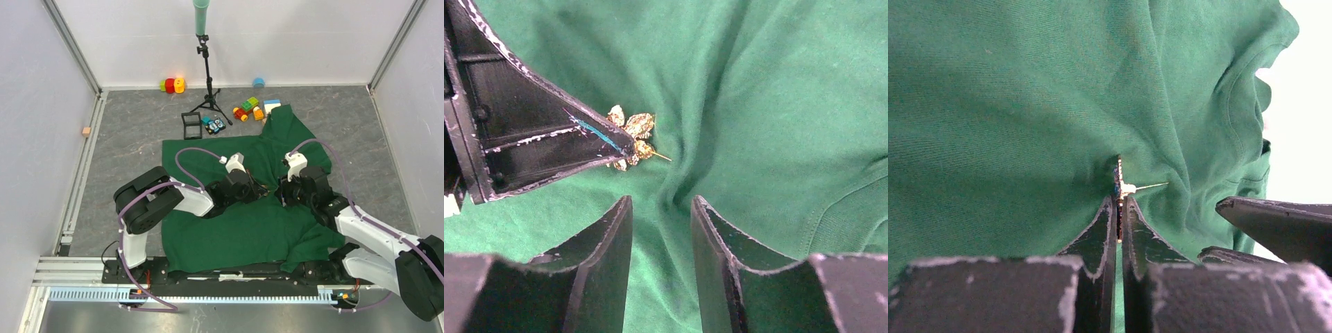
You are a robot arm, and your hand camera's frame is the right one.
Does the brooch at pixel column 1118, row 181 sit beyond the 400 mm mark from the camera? no
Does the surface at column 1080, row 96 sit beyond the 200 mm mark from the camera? no
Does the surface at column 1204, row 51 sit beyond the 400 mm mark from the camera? no
